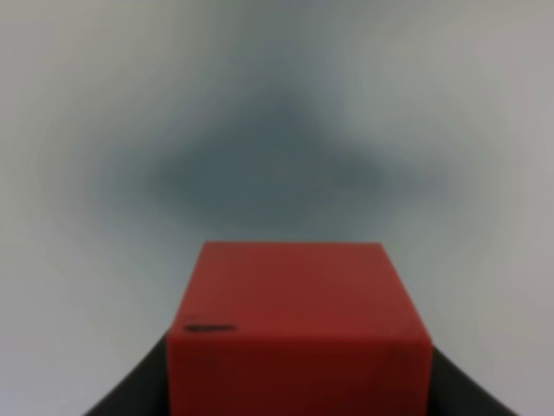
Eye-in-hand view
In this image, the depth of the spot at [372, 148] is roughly 191 mm.
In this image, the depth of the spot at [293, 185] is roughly 197 mm.
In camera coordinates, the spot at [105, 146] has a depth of 195 mm.
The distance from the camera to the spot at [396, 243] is 201 mm.
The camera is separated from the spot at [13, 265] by 211 mm.
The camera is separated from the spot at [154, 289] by 211 mm.
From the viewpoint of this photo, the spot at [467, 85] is 183 mm away.
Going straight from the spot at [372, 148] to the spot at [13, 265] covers 148 mm.
